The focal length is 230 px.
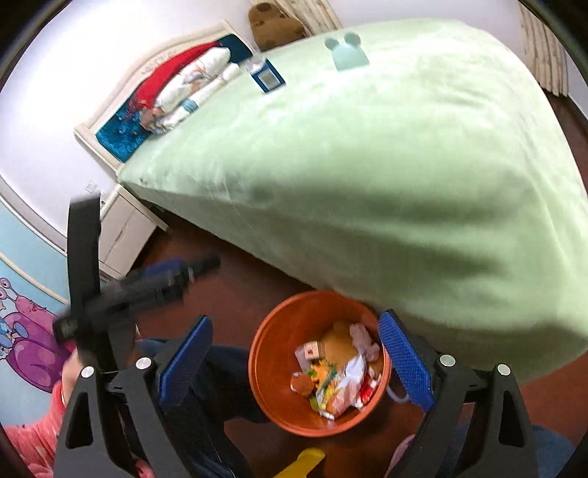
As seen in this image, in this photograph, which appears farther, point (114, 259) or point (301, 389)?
point (114, 259)

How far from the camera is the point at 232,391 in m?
0.358

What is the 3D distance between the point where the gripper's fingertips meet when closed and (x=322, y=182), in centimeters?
10.2

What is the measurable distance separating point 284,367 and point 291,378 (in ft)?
0.099

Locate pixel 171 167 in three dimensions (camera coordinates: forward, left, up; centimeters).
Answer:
(42.9, 28.2, 19.9)

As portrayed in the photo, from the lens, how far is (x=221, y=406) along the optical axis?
12.47 inches

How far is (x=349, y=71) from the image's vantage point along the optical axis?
256mm

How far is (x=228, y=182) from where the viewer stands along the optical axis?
26.5 cm

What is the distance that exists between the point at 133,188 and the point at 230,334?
1.031m

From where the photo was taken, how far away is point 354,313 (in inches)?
16.02

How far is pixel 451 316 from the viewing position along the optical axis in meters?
0.150

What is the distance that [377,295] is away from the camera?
232 mm

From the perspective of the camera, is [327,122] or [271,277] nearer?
[327,122]

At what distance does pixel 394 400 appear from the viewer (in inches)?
17.26

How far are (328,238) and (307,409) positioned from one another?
14.00 inches

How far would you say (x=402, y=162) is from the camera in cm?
12.8

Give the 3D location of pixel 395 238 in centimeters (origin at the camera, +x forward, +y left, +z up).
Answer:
(15.3, -7.2, 1.2)

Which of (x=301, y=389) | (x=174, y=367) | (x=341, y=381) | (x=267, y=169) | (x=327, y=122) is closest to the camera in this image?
(x=174, y=367)

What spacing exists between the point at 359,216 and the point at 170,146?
67.2cm

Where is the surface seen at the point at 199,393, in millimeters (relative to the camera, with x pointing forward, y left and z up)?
(289, 156, -221)

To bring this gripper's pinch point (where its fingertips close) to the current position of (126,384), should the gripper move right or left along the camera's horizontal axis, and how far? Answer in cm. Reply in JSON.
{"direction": "left", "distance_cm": 6.0}

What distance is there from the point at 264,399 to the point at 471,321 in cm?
32.8

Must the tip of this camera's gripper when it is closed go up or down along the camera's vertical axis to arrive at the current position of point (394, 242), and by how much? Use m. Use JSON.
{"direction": "up", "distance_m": 0.046}

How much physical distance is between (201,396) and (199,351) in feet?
0.947

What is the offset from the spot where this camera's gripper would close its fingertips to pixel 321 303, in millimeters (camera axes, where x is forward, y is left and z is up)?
(273, -43, -51)

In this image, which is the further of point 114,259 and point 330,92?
point 114,259

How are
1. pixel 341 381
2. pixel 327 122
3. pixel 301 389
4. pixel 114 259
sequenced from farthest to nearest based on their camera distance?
pixel 114 259
pixel 301 389
pixel 341 381
pixel 327 122
